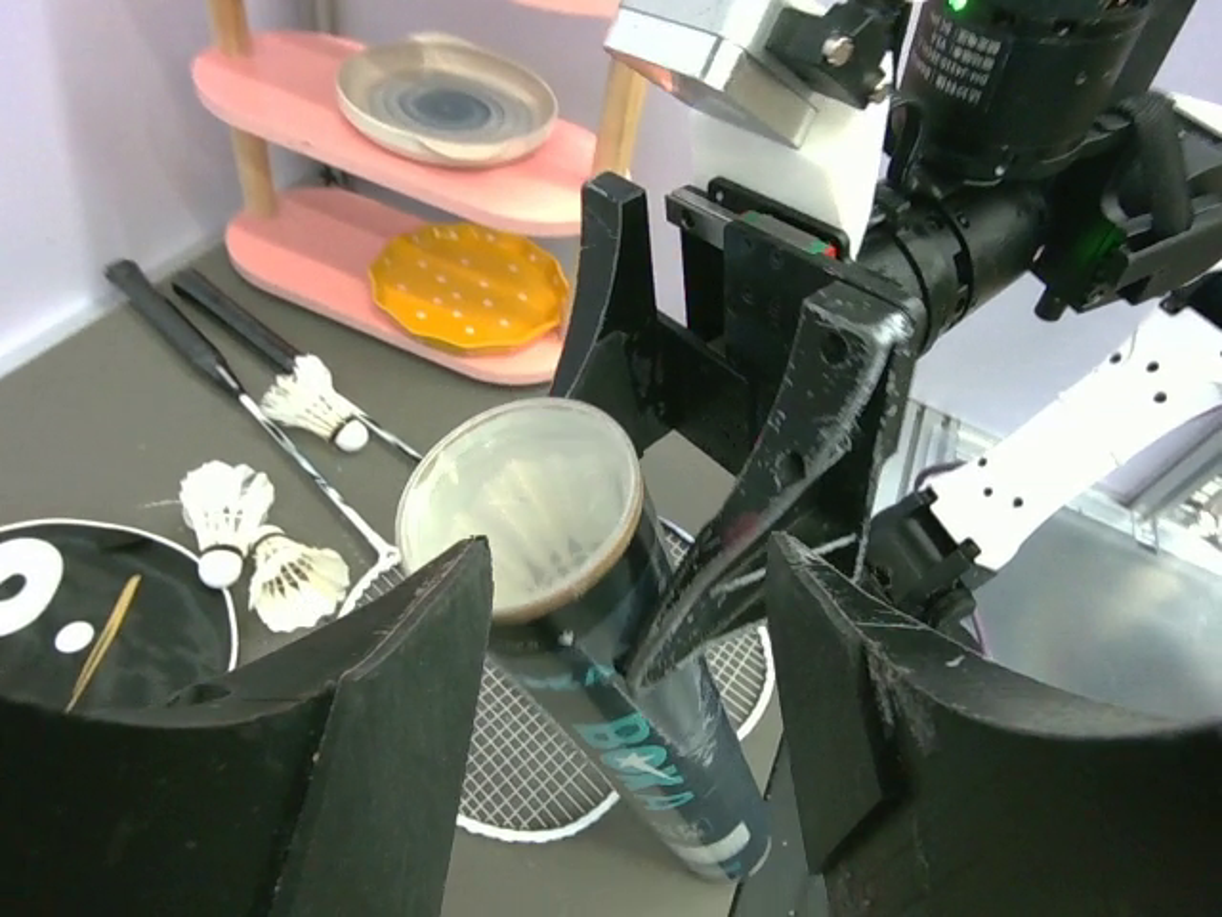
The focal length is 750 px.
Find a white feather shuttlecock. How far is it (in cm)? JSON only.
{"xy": [226, 497], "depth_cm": 53.1}
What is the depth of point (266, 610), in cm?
51.8
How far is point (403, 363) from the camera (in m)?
0.721
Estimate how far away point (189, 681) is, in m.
0.480
